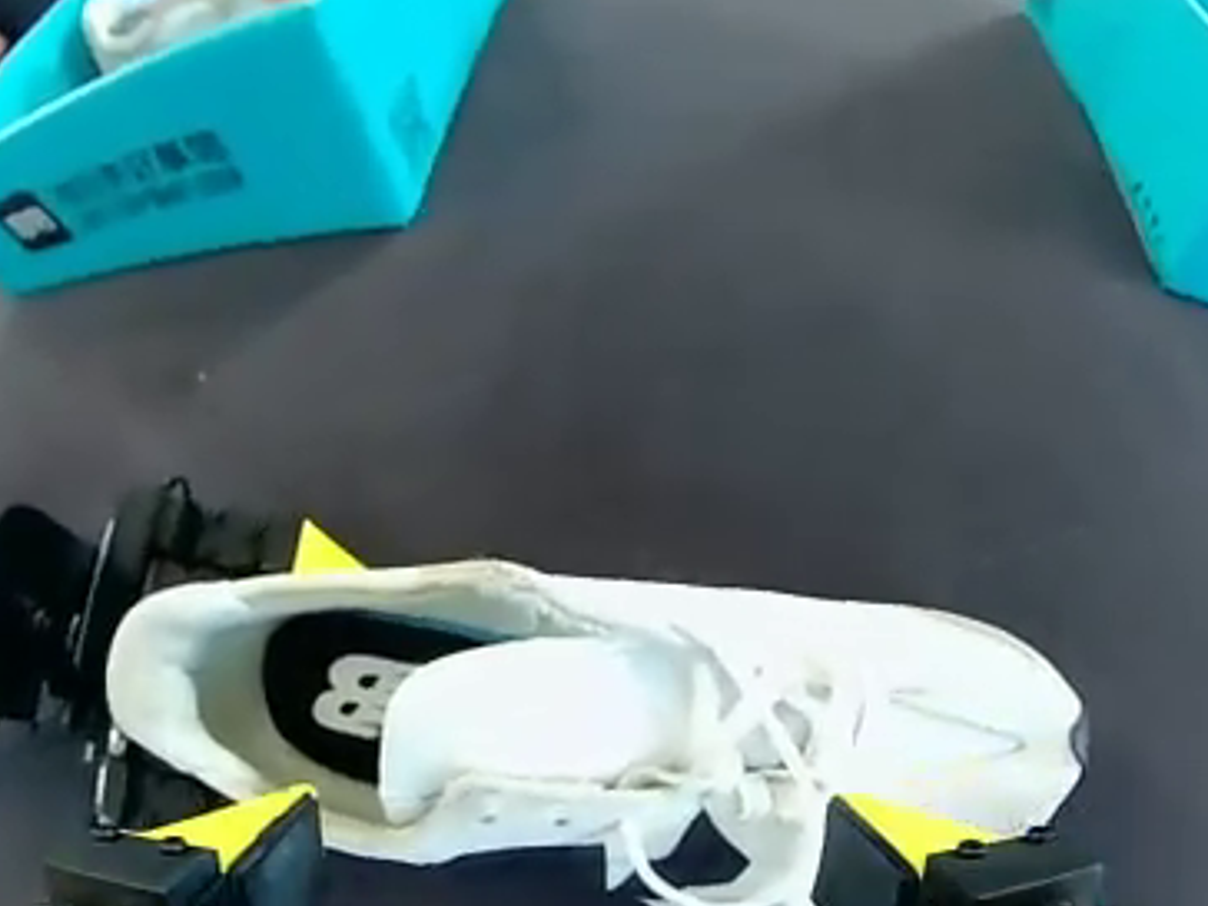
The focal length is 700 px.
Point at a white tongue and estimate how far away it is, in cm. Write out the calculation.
Location: (532, 708)
Endpoints: (383, 746), (688, 684)
Span in the image = √((688 − 383)² + (746 − 684)²) = 311 px
Actual span ≈ 6.9 cm
Depth = focal length × actual span / span in the image = 700 × 6.9 / 311 = 15.5 cm
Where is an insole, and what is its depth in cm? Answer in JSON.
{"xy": [333, 662], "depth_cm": 22.1}
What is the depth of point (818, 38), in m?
0.342
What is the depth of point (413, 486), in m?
0.284
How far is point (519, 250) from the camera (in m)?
0.314
